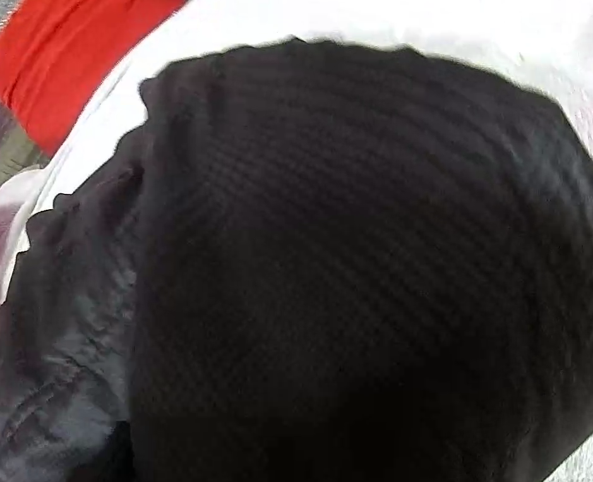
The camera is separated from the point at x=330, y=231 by 10.0 cm.
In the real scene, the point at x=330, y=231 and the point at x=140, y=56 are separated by 53.9 cm, point to point.
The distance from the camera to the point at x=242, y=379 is 8.6 cm.
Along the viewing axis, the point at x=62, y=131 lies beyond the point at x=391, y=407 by 54.9 cm.
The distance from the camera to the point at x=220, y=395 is 8.5 cm.
